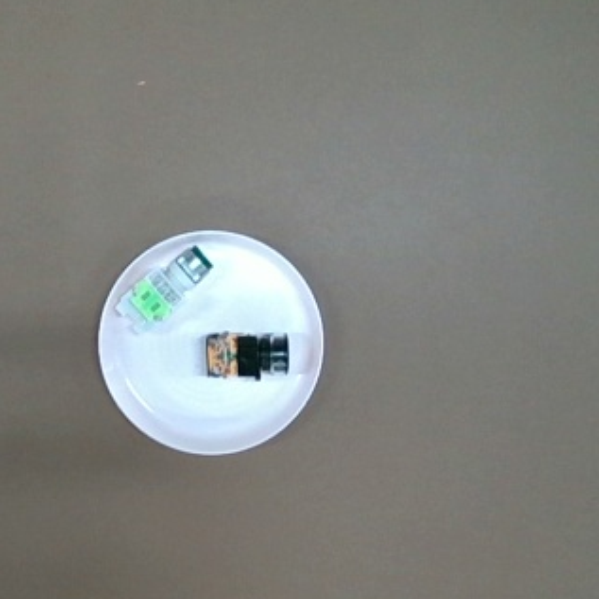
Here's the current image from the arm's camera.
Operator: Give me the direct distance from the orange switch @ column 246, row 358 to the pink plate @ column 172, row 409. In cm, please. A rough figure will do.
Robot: Somewhere around 8 cm.
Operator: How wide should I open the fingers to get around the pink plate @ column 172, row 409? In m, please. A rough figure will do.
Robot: 0.19 m
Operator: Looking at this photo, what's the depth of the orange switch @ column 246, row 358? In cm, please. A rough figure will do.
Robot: It's 59 cm away.
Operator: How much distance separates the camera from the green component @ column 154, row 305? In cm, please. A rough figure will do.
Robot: That's 59 cm.
